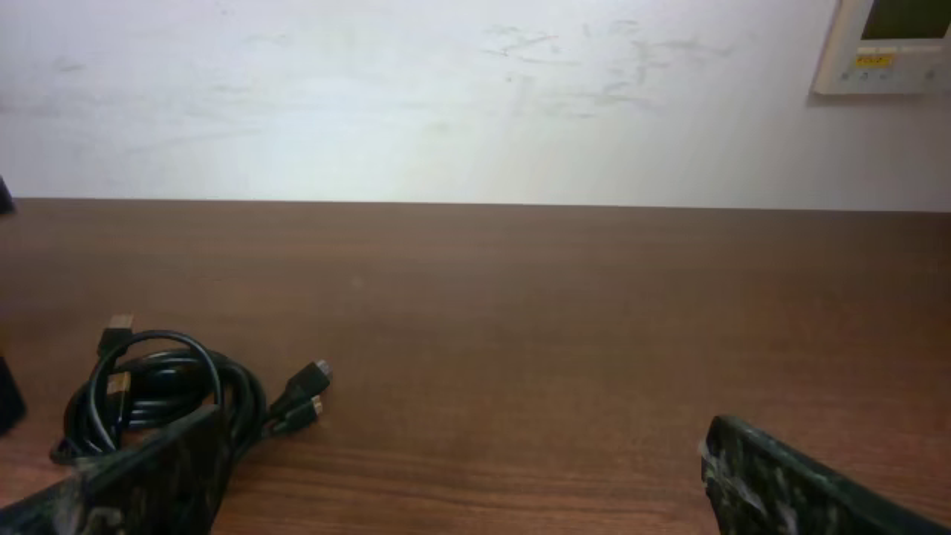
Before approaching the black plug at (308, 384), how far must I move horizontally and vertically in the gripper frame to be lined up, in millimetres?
Go 113 millimetres left and 139 millimetres down.
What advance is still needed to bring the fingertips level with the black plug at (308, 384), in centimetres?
19.2 centimetres from the fingertips.
